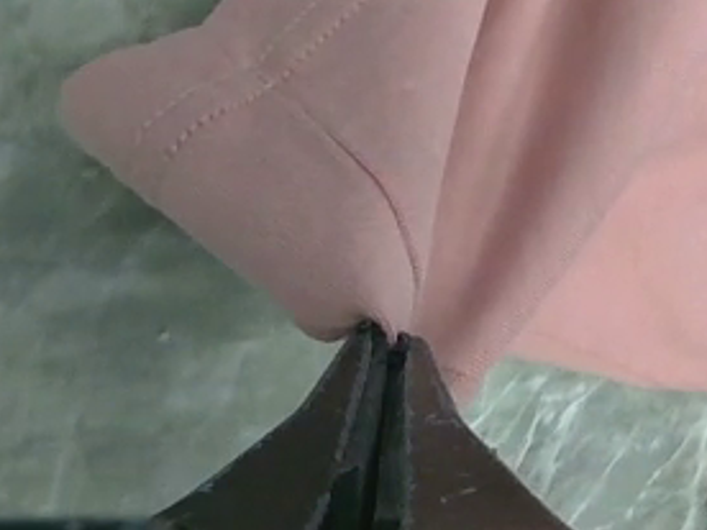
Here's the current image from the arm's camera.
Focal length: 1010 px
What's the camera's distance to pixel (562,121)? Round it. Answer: 24cm
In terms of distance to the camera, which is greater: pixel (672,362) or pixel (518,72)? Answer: pixel (672,362)
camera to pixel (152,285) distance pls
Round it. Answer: 23cm
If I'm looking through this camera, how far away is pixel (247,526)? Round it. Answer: 8cm
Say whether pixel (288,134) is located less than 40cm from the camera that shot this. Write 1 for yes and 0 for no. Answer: 1
